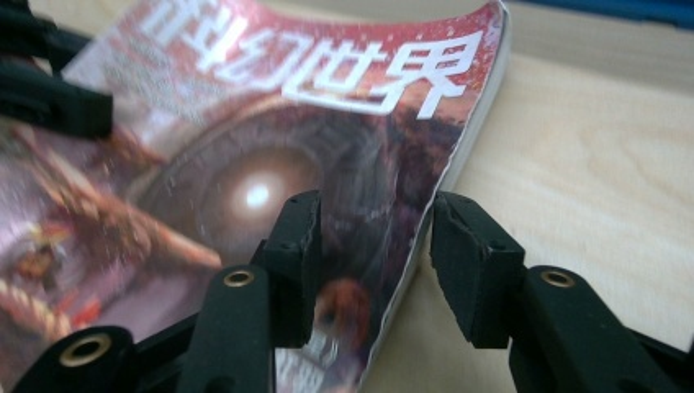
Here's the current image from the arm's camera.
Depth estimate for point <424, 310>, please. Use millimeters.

109 millimeters

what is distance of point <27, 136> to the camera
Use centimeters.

16.3 centimeters

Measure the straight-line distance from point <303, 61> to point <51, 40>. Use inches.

4.7 inches

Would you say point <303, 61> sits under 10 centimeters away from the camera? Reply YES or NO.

NO

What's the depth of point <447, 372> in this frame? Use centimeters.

10.1 centimeters

